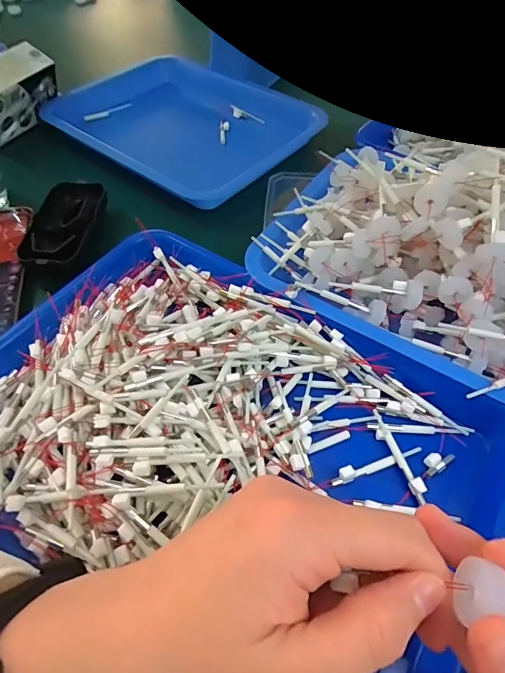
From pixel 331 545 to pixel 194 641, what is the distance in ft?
0.16

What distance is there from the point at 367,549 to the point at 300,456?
0.12 metres

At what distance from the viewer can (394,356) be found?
292 mm

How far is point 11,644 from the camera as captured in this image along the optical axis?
0.14 m

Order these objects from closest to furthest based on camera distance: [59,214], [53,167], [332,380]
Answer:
[332,380]
[59,214]
[53,167]

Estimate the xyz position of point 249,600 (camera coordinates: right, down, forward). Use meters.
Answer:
(-0.001, 0.076, 0.121)

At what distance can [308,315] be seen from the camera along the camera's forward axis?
0.31 meters

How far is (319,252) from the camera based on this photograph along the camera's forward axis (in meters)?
0.32

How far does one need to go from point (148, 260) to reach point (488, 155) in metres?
0.27

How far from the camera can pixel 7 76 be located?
1.538 feet

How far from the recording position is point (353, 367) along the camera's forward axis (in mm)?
298

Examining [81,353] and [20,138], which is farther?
[20,138]

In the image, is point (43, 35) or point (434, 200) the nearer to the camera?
point (434, 200)

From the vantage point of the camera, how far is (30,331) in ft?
0.96

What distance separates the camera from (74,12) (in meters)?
0.88

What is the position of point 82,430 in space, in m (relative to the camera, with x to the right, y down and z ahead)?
(-0.102, 0.056, 0.251)

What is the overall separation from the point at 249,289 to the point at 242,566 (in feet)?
0.71

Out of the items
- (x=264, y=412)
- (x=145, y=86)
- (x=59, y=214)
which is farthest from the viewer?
(x=145, y=86)

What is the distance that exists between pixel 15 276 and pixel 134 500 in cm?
22.7

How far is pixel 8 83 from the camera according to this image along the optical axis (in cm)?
45.1

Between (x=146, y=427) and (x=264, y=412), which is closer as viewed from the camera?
(x=146, y=427)

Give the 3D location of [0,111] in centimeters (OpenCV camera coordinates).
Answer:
(-27.9, -24.9, 46.4)
